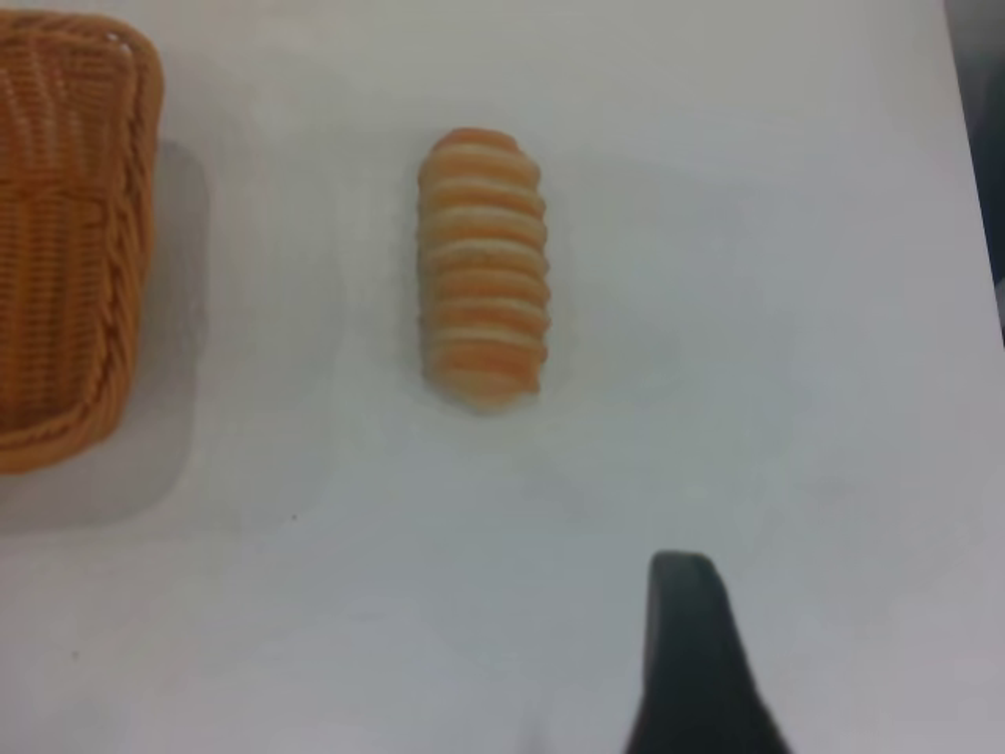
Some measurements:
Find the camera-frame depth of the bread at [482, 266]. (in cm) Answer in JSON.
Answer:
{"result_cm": 44.4}
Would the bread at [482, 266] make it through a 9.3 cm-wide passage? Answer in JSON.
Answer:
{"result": true}
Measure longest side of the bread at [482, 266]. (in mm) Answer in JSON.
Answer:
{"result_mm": 144}
